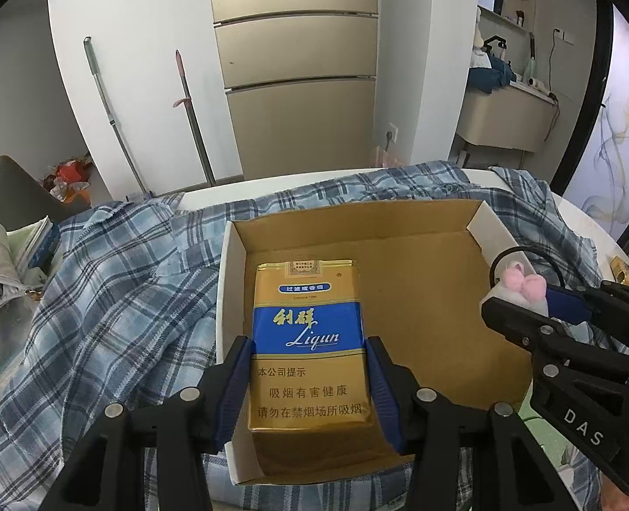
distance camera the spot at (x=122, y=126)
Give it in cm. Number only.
107.3

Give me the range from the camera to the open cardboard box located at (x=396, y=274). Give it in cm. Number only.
21.8

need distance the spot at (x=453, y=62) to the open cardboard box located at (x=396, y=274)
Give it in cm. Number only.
115.9

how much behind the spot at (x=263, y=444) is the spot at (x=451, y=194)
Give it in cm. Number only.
15.3

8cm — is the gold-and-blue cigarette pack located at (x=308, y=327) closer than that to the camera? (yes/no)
no

